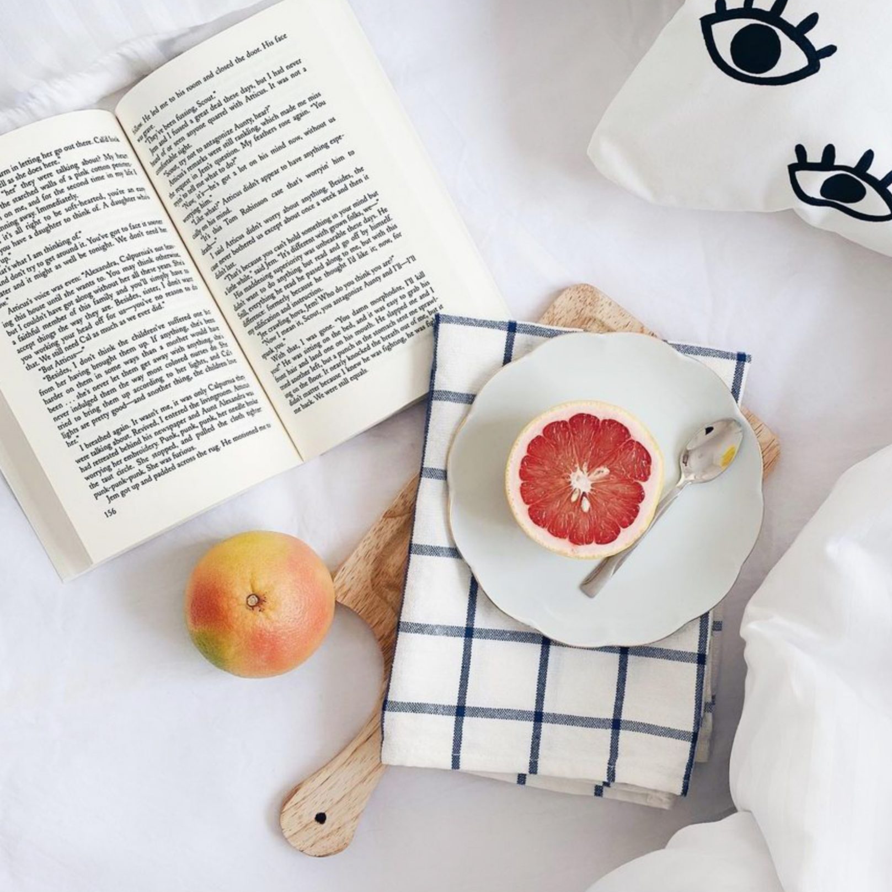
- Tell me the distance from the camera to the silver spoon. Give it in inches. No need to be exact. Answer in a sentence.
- From the viewpoint of this photo, the silver spoon is 33 in away.
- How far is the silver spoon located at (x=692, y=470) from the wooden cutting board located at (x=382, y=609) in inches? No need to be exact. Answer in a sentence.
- The distance separating the silver spoon located at (x=692, y=470) and the wooden cutting board located at (x=382, y=609) is roughly 7 in.
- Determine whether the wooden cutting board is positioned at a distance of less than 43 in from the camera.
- yes
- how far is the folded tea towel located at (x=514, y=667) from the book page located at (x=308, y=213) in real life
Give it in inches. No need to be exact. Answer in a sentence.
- The direct distance between the book page located at (x=308, y=213) and the folded tea towel located at (x=514, y=667) works out to 11 in.
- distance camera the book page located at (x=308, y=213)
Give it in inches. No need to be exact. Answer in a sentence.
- The book page located at (x=308, y=213) is at a depth of 33 in.
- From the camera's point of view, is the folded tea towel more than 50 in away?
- no
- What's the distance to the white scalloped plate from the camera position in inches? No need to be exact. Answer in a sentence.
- In this image, the depth of the white scalloped plate is roughly 33 in.
